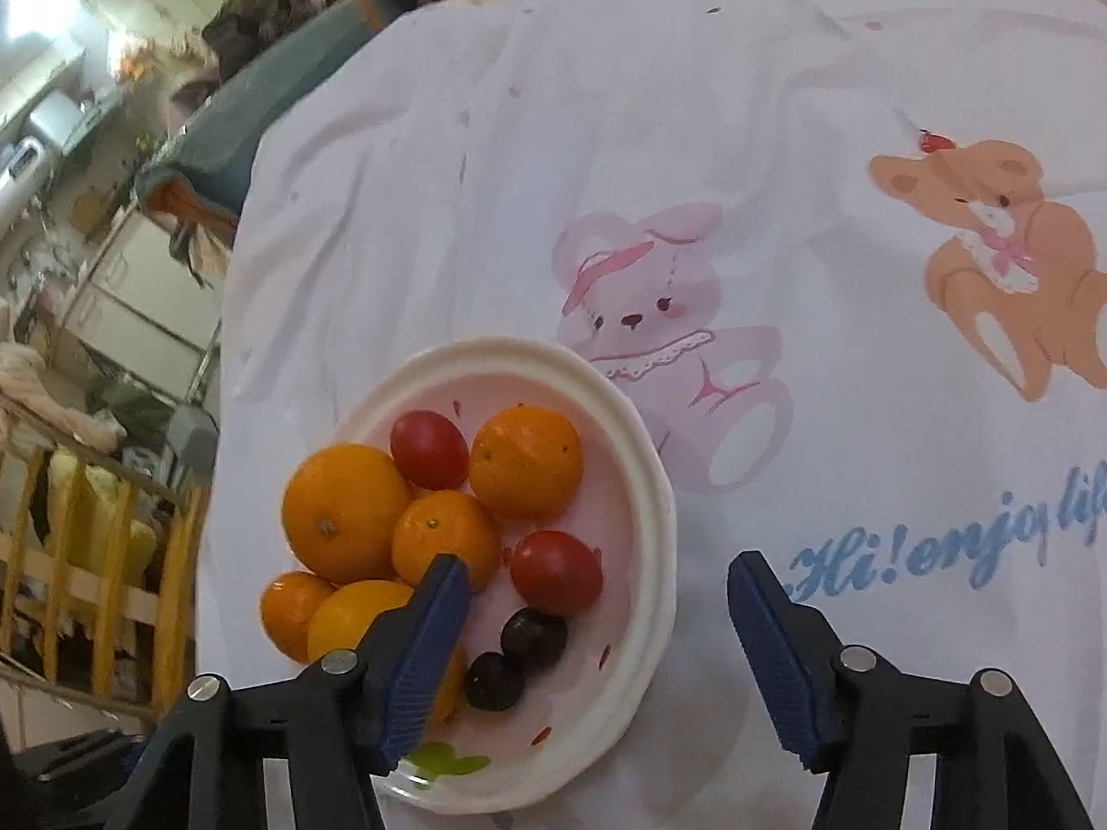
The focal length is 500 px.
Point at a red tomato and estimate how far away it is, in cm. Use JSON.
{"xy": [557, 574], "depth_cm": 16.4}
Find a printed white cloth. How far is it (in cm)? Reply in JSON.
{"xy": [901, 213], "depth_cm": 16.2}
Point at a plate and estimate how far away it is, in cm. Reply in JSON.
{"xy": [484, 761], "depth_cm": 15.2}
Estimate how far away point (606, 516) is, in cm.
18.2
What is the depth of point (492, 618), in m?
0.189
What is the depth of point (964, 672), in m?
0.100
